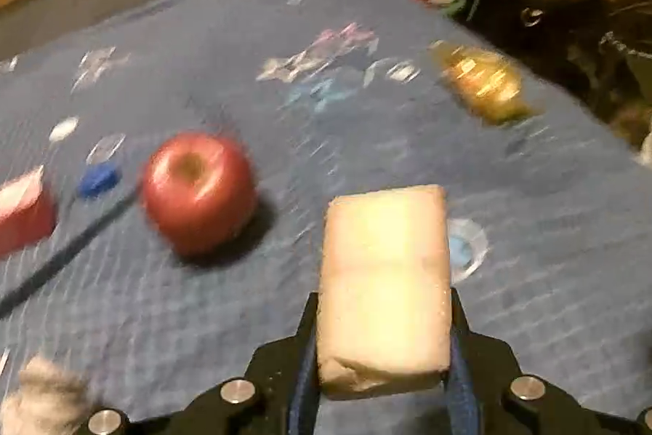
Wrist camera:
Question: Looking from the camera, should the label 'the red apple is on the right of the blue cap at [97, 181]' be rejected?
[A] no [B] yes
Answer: A

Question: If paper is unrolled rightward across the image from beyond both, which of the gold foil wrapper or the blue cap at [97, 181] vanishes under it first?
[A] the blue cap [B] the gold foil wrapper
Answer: A

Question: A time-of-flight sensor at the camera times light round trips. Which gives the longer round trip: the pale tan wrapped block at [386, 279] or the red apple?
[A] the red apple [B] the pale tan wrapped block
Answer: A

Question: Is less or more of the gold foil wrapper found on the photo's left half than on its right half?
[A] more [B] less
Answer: B

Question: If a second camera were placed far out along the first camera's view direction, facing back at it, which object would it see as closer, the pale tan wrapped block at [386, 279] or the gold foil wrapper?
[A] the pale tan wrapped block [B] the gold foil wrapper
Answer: B

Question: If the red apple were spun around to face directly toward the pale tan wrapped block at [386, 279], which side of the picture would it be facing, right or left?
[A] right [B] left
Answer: A

